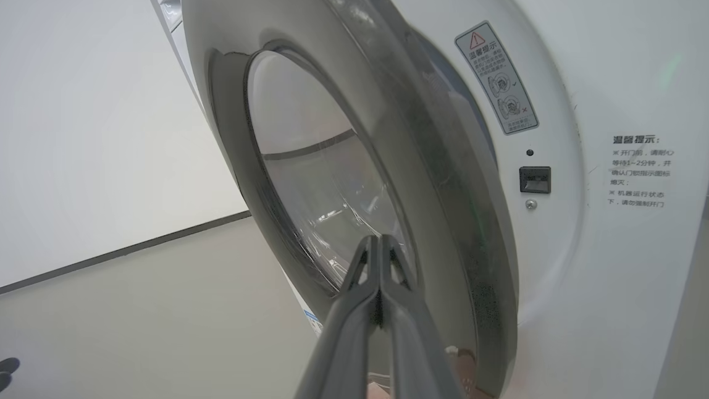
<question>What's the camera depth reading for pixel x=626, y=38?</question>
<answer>Around 142 millimetres.</answer>
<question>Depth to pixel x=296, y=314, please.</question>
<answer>Approximately 873 millimetres.</answer>
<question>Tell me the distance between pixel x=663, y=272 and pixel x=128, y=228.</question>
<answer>The distance is about 1540 millimetres.</answer>
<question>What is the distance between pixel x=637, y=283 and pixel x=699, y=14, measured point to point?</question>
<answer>164 millimetres</answer>
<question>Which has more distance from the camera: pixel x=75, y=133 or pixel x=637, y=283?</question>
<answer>Pixel x=75, y=133.</answer>
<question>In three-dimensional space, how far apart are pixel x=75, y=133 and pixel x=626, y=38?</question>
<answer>1516 millimetres</answer>
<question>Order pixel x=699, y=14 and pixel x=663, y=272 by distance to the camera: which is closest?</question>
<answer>The closer one is pixel x=699, y=14.</answer>
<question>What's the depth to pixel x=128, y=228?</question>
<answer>Close to 1245 millimetres.</answer>
